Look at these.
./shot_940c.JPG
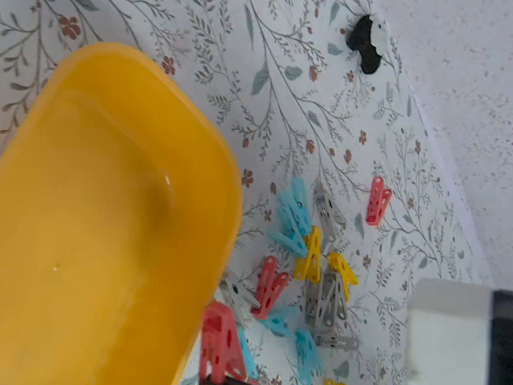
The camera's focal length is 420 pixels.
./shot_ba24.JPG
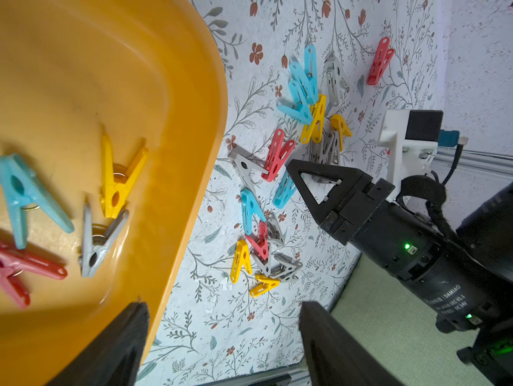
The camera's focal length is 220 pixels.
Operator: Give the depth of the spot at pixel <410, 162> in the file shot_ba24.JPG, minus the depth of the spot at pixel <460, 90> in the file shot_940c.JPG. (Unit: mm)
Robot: -455 millimeters
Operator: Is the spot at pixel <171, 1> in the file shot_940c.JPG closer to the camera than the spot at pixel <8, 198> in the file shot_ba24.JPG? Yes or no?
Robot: no
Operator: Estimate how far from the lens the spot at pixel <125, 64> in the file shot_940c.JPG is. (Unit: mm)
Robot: 240 millimeters
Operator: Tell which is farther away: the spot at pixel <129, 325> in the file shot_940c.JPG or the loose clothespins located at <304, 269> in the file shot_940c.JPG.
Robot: the loose clothespins located at <304, 269> in the file shot_940c.JPG
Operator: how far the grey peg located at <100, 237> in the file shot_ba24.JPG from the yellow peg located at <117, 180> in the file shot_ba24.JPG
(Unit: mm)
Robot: 44 millimeters
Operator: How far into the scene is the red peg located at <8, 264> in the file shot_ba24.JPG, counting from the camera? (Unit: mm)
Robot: 114 millimeters
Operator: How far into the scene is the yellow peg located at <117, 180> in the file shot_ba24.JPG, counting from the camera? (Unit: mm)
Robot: 146 millimeters
